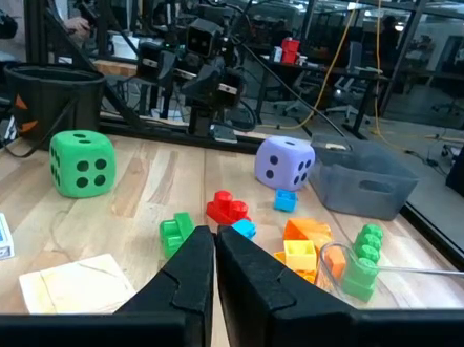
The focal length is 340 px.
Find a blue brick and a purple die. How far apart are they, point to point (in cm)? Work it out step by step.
Blue brick: pixel (287, 197), depth ≈ 55.2 cm
Purple die: pixel (285, 157), depth ≈ 59.7 cm
Difference across the image ≈ 6.9 cm
Depth difference = 59.7 - 55.2 = 4.5 cm
Distance = sqrt(difference across the image^2 + depth difference^2) = sqrt(6.9^2 + 4.5^2) = 8.2 cm
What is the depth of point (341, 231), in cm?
52.4
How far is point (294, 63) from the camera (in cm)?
353.5
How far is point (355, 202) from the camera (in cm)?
54.2
